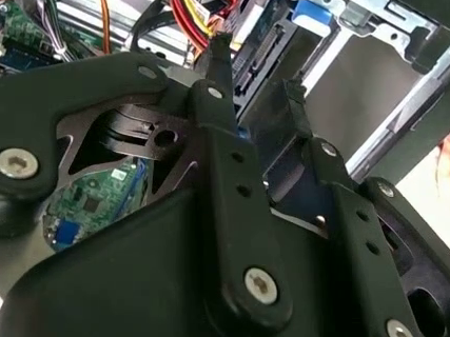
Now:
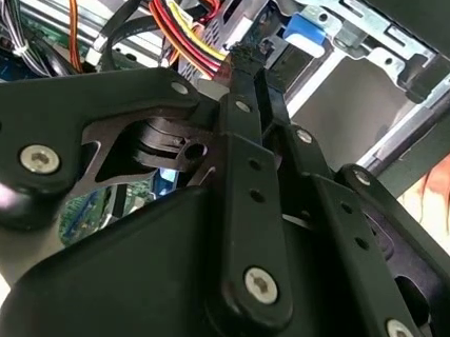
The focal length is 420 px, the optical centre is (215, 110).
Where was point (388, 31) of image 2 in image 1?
[388, 6]
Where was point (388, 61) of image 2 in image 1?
[393, 36]
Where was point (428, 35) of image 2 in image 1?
[426, 8]
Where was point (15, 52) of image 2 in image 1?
[55, 55]
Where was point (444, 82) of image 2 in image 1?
[448, 52]
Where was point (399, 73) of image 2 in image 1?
[406, 47]
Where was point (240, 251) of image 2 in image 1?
on the gripper
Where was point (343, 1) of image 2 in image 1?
out of view
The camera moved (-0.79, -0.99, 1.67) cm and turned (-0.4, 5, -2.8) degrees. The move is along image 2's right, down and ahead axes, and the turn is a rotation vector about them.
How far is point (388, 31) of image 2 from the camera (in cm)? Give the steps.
In image 1: (388, 6)
Lens distortion: small
With the camera's turn undone = (388, 6) rotated by (0.4, -5, 2.8) degrees = (352, 14)
Parallax in x = 352 - 388 = -36 px
Pixels from centre = 352 - 215 = 137 px
Depth = (focal length * move right - pixels from centre * move ahead) / parallax = (420 * (-0.79) - 137 * 1.67) / (-36) = (-331.8 - 228.79) / (-36) = -560.59 / (-36) = 15.6 cm
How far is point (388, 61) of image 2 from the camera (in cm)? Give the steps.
In image 1: (393, 36)
Lens distortion: small
With the camera's turn undone = (393, 36) rotated by (0.4, -5, 2.8) degrees = (355, 43)
Parallax in x = 355 - 388 = -33 px
Pixels from centre = 355 - 215 = 140 px
Depth = (focal length * move right - pixels from centre * move ahead) / parallax = (420 * (-0.79) - 140 * 1.67) / (-33) = (-331.8 - 233.8) / (-33) = -565.6 / (-33) = 17.1 cm
